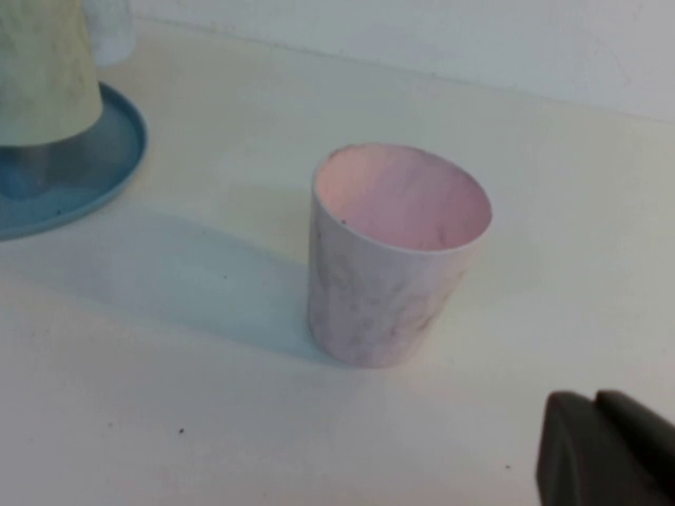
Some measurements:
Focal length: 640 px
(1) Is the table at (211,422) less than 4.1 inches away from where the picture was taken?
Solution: Nope.
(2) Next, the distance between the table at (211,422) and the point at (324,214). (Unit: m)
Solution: 0.096
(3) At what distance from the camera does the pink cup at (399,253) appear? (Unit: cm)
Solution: 22.1
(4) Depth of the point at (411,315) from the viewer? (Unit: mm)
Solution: 253
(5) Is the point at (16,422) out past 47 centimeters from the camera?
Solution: Nope.
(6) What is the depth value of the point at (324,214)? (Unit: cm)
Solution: 23.0
